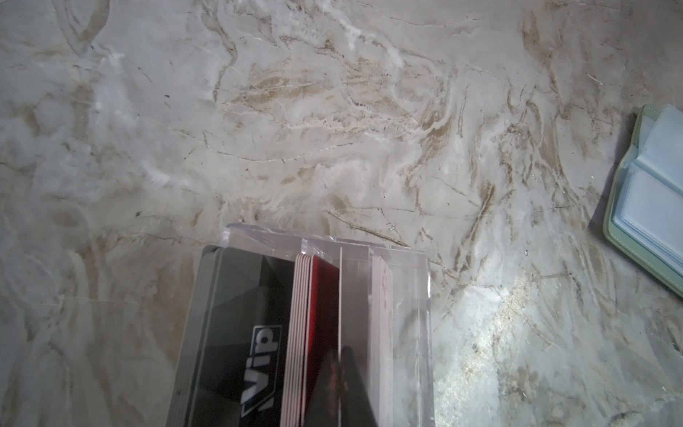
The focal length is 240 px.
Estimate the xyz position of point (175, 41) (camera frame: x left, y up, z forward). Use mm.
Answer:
(134, 129, 202)

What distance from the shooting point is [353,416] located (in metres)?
0.061

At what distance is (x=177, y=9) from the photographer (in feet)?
0.696

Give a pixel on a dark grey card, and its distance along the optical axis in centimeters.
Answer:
(236, 327), 9.1 centimeters

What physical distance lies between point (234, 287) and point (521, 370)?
0.192 metres

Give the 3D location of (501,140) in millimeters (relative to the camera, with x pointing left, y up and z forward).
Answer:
(-139, 58, 218)

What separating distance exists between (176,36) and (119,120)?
0.267 ft

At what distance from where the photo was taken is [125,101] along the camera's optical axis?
0.594 ft

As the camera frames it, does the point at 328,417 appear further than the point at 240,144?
No

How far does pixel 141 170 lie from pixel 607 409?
35.3 cm

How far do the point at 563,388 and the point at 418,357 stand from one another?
0.104m

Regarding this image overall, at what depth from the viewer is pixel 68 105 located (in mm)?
174

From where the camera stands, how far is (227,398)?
0.084m

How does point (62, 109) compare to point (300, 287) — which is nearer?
point (300, 287)

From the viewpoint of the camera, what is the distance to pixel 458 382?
6.10 inches

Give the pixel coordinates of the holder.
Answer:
(650, 199)

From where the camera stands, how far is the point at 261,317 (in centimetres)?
10.0

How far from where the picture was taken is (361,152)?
19.5cm

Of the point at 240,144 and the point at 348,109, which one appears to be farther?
the point at 348,109
